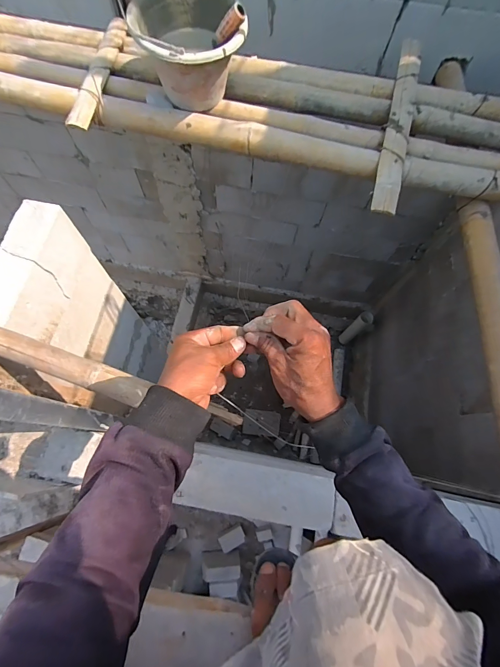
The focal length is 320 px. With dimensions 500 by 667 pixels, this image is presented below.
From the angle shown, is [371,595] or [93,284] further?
[93,284]

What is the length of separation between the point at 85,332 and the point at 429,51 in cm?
149.9

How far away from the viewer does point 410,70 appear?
2.921 feet

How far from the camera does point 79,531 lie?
0.243 m

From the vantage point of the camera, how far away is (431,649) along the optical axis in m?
0.137

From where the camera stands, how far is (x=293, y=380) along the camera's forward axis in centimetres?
33.1

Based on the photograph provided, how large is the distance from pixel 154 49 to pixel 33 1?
0.982 m

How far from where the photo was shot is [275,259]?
2339 millimetres

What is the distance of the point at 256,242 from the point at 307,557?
2.143 meters

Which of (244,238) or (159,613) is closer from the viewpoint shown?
(159,613)

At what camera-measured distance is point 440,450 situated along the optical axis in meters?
1.454

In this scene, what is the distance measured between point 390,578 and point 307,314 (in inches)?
9.64

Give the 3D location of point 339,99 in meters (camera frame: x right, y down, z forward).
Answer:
(0.247, -0.645, 0.878)

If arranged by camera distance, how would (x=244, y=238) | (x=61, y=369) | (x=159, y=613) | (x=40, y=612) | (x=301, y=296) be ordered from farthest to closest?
1. (x=301, y=296)
2. (x=244, y=238)
3. (x=61, y=369)
4. (x=159, y=613)
5. (x=40, y=612)

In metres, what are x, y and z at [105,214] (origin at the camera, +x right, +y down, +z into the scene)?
(-1.007, -0.830, 2.219)

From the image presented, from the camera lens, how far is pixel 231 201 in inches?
73.19

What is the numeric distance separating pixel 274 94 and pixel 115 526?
3.516 ft

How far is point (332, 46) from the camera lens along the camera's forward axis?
3.597 ft

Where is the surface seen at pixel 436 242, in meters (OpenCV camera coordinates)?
(1.066, -0.518, 1.816)

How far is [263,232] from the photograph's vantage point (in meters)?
2.052

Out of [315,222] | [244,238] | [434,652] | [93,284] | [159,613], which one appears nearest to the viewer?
[434,652]

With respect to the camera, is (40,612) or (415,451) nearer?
(40,612)
